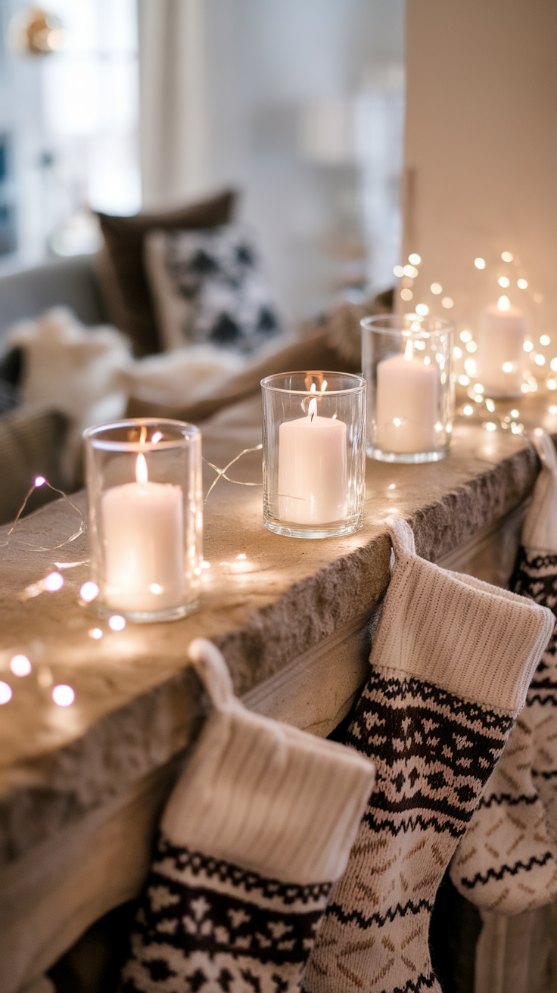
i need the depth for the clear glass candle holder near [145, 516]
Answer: 965 millimeters.
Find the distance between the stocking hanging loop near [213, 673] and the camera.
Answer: 915 millimeters.
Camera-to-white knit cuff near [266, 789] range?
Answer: 930 millimeters.
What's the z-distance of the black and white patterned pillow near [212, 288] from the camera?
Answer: 3503 millimeters.
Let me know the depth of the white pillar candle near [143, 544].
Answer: 970 millimeters.
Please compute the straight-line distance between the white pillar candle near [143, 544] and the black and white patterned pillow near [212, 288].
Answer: 2600 millimeters.
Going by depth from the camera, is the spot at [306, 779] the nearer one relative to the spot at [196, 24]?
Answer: Yes.
